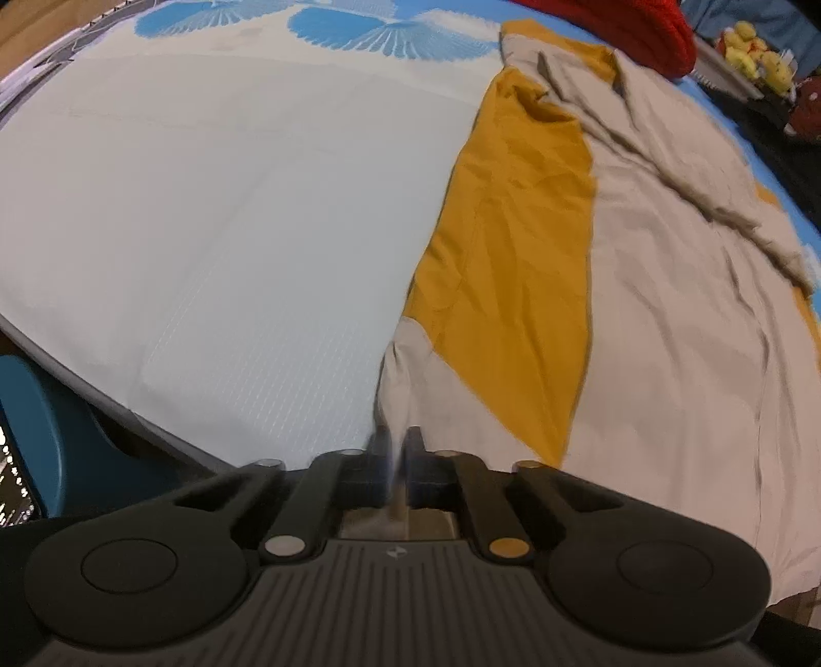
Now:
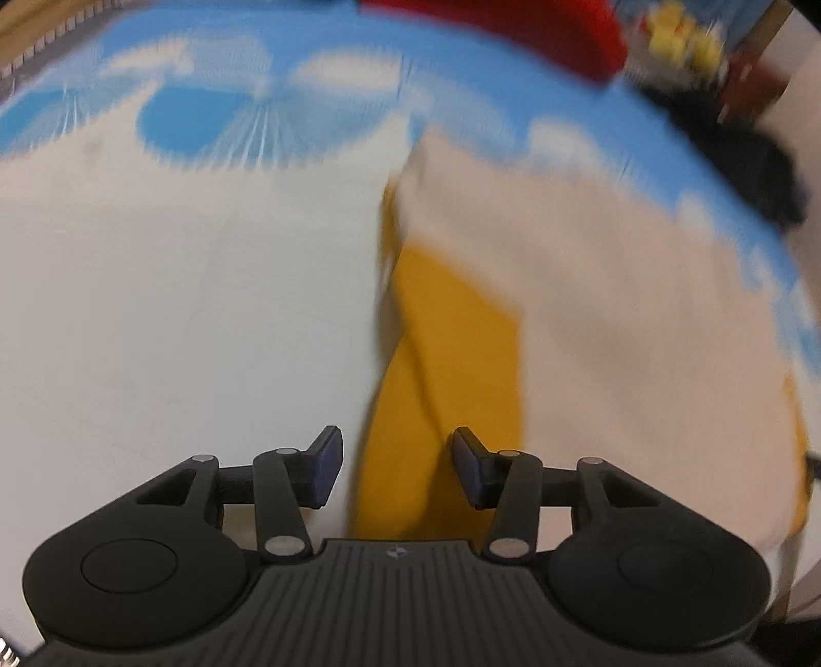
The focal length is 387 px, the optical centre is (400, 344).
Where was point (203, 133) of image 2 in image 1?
[346, 34]
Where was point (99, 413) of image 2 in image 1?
[240, 152]
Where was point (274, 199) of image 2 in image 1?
[405, 72]
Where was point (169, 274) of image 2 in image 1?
[319, 93]
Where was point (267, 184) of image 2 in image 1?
[399, 65]
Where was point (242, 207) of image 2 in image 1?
[380, 72]
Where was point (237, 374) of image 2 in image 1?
[368, 145]
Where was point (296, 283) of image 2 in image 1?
[420, 113]
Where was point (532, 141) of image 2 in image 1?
hidden
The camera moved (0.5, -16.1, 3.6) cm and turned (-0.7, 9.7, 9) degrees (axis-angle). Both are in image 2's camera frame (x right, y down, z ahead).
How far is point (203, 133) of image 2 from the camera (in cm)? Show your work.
In image 1: (346, 34)
Lens distortion: too large to triangulate
Estimated depth ≈ 28.7 cm
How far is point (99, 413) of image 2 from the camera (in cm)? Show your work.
In image 1: (240, 152)
Lens distortion: too large to triangulate
Estimated depth ≈ 17.6 cm
